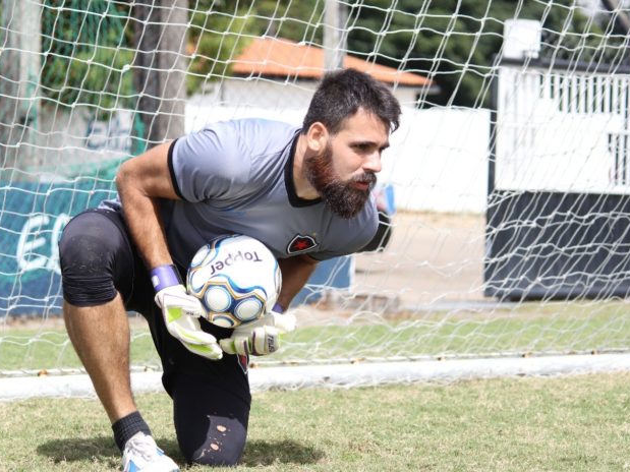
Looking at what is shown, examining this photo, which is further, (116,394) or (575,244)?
(575,244)

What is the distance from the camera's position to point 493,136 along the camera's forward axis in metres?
14.1

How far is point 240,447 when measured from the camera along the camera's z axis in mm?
7205

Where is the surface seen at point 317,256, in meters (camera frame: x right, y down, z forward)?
(0.01, 0.08, 7.76)

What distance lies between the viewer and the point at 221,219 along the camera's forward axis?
721 centimetres

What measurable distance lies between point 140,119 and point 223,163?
30.6ft

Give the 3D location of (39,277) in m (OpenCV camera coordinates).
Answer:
(-2.11, 0.31, 15.42)

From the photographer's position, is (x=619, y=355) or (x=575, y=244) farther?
(x=575, y=244)

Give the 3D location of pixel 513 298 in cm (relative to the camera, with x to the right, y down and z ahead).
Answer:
(169, 53, 1716)

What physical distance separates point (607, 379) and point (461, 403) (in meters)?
1.62

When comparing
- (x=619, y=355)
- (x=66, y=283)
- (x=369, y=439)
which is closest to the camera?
(x=66, y=283)

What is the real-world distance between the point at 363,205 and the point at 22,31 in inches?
275

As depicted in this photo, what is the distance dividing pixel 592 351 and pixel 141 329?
370cm

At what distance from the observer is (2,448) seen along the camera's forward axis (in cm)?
756

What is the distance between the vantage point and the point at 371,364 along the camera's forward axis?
10.9 meters

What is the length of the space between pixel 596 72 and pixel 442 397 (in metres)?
5.28

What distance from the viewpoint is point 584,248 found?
16096 mm

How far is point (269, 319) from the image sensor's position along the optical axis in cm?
720

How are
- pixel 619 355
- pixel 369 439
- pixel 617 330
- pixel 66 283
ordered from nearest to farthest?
pixel 66 283
pixel 369 439
pixel 619 355
pixel 617 330

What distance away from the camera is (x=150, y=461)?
21.3ft

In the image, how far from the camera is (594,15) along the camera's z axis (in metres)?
13.3

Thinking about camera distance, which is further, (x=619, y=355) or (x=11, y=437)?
(x=619, y=355)

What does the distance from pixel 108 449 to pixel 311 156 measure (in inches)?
61.5
